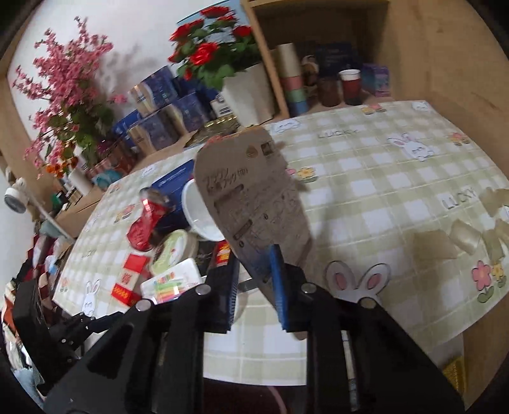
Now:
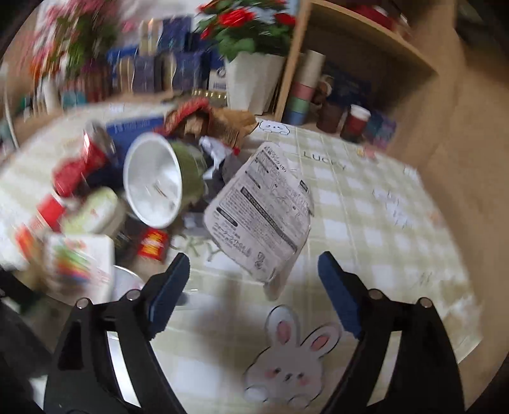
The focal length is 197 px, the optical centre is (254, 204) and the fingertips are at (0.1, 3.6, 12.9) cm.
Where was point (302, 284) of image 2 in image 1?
[345, 240]
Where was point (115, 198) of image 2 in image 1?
[185, 233]
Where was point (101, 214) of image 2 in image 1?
[178, 248]
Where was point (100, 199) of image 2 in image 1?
[174, 239]
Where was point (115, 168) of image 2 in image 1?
[175, 213]
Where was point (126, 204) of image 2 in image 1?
[195, 234]
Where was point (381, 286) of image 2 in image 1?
[417, 220]
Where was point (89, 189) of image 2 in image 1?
[160, 237]
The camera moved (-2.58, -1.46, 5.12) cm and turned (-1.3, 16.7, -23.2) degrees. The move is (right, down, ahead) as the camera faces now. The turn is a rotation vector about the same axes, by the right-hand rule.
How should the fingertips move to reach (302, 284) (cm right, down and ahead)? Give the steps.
In image 1: (345, 240)
Lens distortion: too large to triangulate
Estimated depth ≈ 16.9 cm
Right of the camera ≈ 4.4 cm
Down from the camera ≈ 7.5 cm
Offset = (right, down, depth) − fingertips = (4.4, 7.5, 16.9) − (0.1, 3.6, 12.9) = (4.3, 3.9, 4.0) cm
Would closing now pinch that exact spot? no
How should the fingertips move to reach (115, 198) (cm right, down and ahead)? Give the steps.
In image 1: (185, 233)
Lens distortion: significant, but it mostly cancels in the depth
Corrected for the turn = (185, 233) rotated by (1.3, -16.7, 23.2) degrees = (106, 186)
Parallax in y = 186 − 198 = -12 px
Pixels from centre = 186 − 204 = -18 px
Depth = (focal length × move down − pixels from centre × move ahead) / parallax = (197 × (-1.46) − (-18) × 5.12) / (-12) = (-287.62 − (-92.16)) / (-12) = -195.46 / (-12) = 16.3 cm
Right of the camera ≈ -14.1 cm
Down from the camera ≈ -0.6 cm
Offset = (right, down, depth) − fingertips = (-14.1, -0.6, 16.3) − (0.1, 3.6, 12.9) = (-14.2, -4.2, 3.4) cm
Would closing now pinch that exact spot? no
